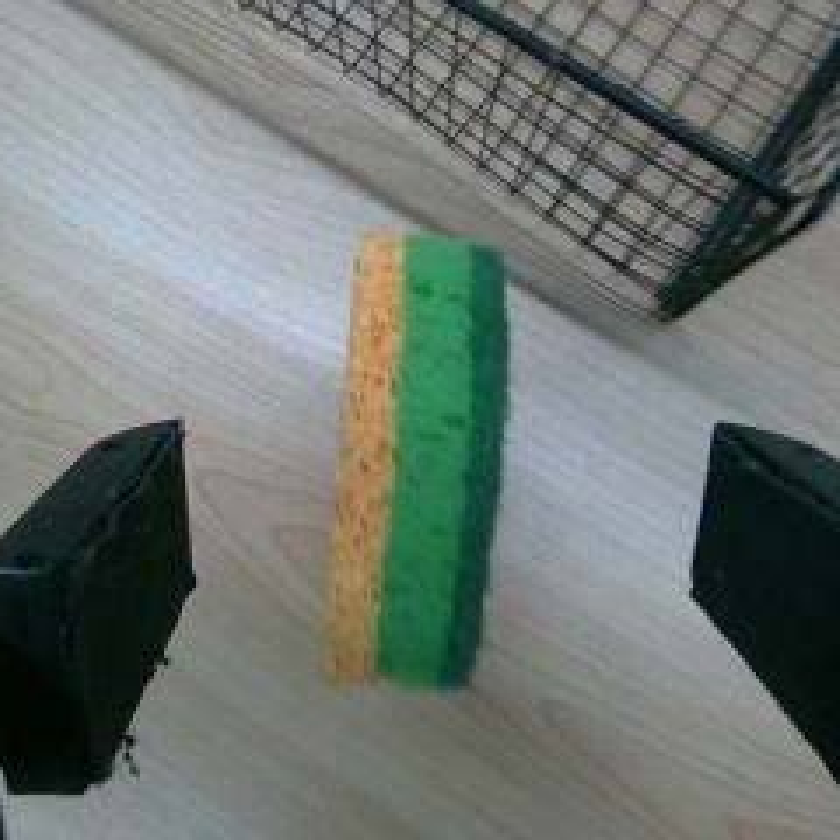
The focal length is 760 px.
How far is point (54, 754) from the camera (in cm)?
7.0
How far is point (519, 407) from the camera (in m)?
0.223
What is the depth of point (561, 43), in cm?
23.8
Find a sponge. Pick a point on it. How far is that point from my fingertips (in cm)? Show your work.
Where the fingertips would meet: pixel (436, 463), depth ≈ 11.2 cm
Sponge: pixel (425, 355), depth ≈ 12.4 cm
Forward = object depth - fingertip depth = 12.4 - 11.2 = 1.2 cm
Right of the fingertips ≈ -0.1 cm
Down from the fingertips ≈ -1.7 cm
Distance = √(forward² + right² + down²) = √(1.2² + (-0.1)² + (-1.7)²) = 2.1 cm
